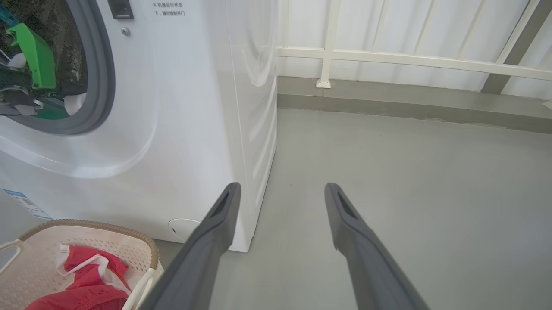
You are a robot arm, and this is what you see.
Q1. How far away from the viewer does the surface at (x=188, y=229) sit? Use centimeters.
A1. That's 42.6 centimeters.

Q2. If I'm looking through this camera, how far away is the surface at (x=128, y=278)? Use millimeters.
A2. The depth is 436 millimeters.

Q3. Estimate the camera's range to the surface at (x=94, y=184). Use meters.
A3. Close to 0.371 meters.

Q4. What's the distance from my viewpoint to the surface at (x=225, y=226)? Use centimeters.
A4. I'd say 8.3 centimeters.

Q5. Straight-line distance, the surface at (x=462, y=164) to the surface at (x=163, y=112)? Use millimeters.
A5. 940 millimeters or so.

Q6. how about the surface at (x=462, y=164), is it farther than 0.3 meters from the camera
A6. yes

